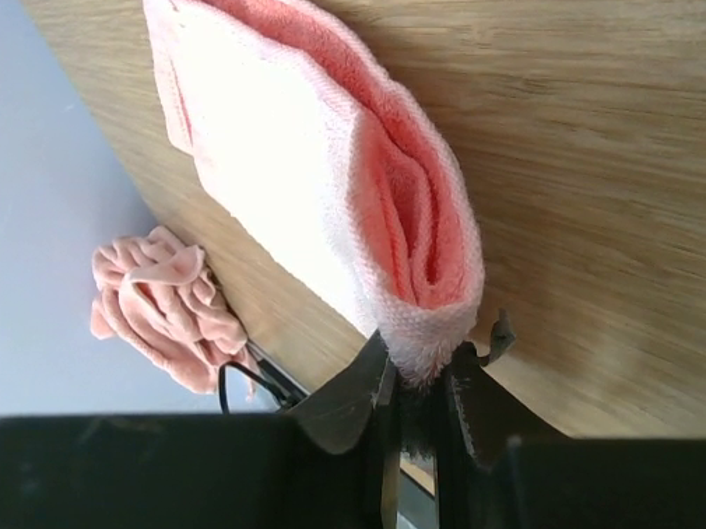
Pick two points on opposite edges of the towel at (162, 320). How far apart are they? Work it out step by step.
Actual size: about 20.5 cm
Endpoints: (120, 239), (199, 392)
Apparent size = sqrt((199 - 120)^2 + (392 - 239)^2) = 172 px
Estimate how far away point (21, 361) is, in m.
0.664
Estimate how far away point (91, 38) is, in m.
0.397
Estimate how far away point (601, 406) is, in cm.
18.6
